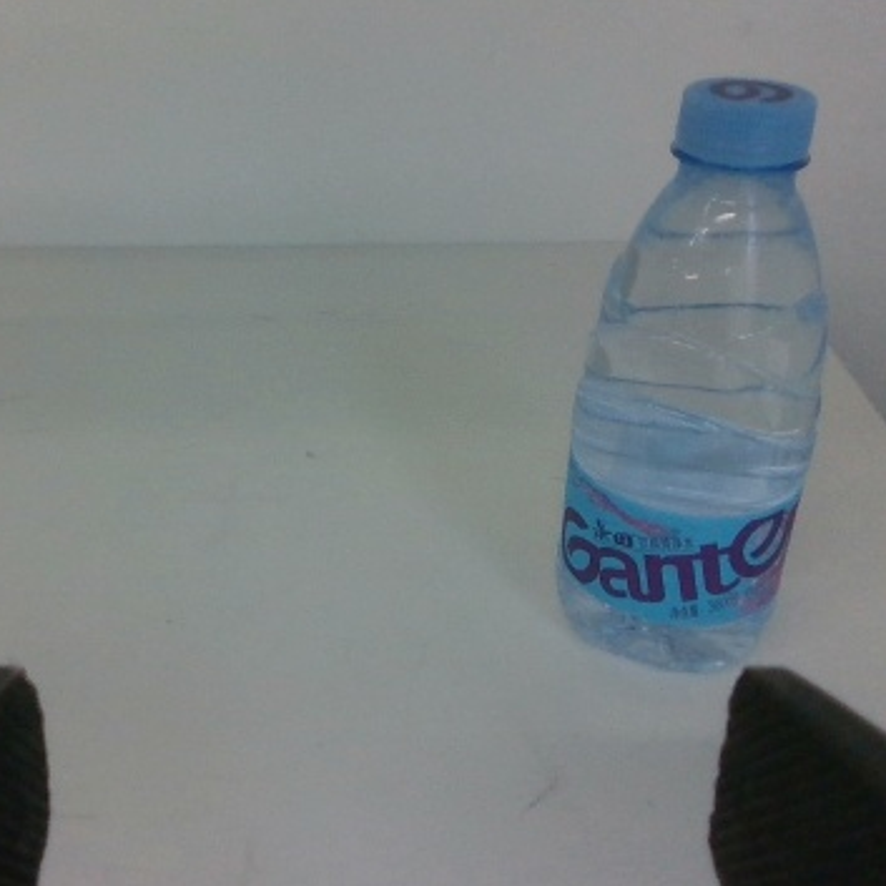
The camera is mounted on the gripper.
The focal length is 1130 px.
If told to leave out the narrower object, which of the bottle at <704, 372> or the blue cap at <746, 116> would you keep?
The bottle.

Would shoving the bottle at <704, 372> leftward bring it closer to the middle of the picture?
Yes.

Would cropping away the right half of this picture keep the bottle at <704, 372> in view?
No.

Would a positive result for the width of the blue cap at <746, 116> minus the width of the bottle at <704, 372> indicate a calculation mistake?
Yes.

